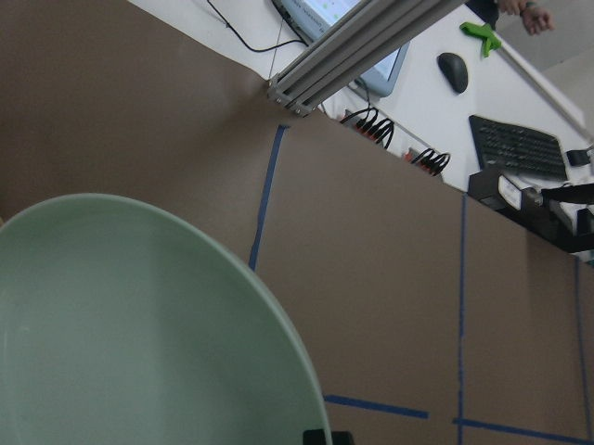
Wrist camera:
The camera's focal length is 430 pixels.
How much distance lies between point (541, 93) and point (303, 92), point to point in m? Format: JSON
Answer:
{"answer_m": 1.141}
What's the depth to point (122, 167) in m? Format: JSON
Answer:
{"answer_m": 0.468}
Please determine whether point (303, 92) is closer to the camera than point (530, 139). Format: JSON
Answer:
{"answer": true}
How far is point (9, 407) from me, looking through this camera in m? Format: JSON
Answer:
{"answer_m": 0.204}
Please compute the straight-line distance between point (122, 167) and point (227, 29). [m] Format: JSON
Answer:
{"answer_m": 0.373}
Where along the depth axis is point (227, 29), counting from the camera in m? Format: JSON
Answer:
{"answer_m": 0.720}
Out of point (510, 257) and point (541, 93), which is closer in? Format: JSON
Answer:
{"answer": "point (510, 257)"}
